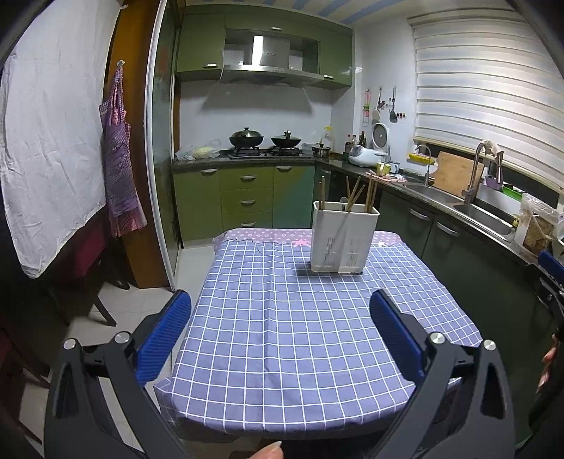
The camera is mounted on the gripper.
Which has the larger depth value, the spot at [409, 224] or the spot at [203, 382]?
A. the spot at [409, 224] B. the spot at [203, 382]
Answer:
A
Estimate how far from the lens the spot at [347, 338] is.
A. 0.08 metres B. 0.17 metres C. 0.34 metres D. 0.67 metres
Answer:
C
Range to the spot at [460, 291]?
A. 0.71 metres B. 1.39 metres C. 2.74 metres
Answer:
A
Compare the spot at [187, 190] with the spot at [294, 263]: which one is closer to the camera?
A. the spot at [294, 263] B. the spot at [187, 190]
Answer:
A
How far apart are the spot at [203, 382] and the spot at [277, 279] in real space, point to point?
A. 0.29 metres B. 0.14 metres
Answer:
A
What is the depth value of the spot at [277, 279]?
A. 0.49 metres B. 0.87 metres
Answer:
A
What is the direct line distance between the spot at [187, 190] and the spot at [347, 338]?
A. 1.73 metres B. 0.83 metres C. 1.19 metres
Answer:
A
